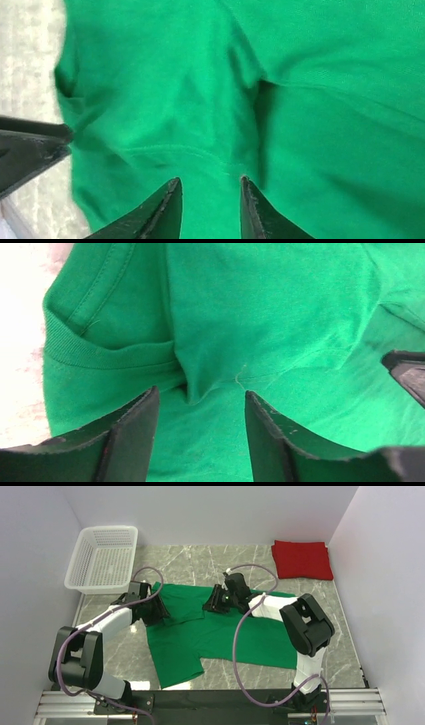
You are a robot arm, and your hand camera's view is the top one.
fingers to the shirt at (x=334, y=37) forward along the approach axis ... 3 cm
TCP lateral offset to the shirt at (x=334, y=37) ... right by 5 cm
